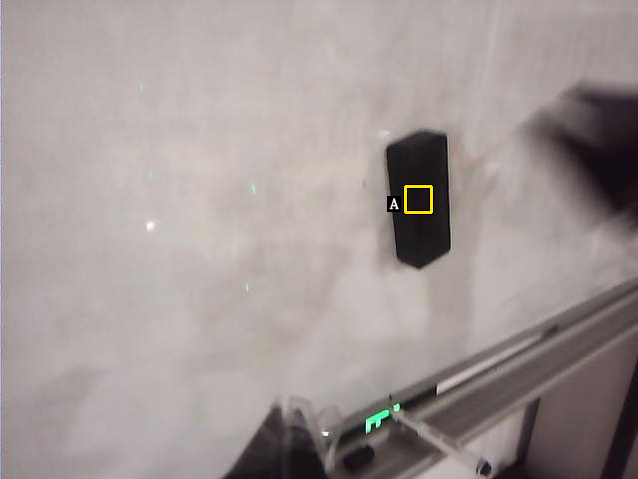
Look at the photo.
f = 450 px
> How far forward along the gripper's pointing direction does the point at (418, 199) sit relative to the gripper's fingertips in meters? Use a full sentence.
The approach-axis offset between the TCP and the point at (418, 199) is 0.32 m.
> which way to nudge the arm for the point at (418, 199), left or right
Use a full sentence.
In this image, the point at (418, 199) sits on the gripper's right.
